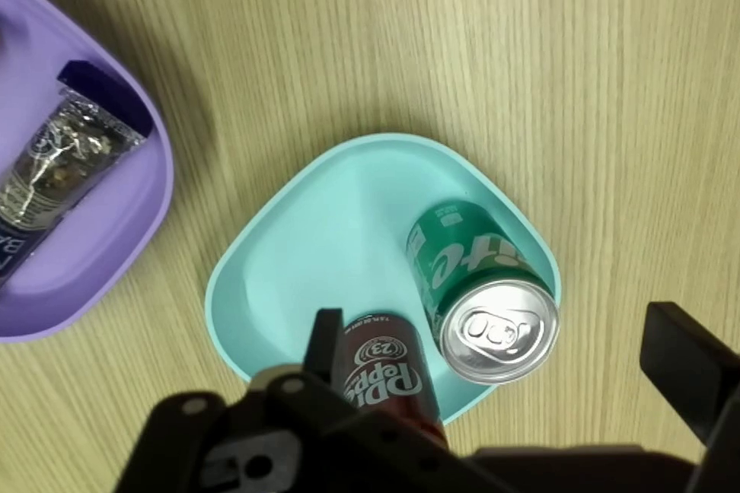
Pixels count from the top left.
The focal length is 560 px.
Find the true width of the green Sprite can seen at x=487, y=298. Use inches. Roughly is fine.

Roughly 2 in

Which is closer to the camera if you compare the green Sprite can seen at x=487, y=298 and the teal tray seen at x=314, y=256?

The green Sprite can

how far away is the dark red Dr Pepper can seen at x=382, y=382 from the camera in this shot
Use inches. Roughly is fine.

Roughly 11 in

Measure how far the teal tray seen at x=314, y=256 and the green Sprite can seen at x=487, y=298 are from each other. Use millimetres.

Roughly 132 mm

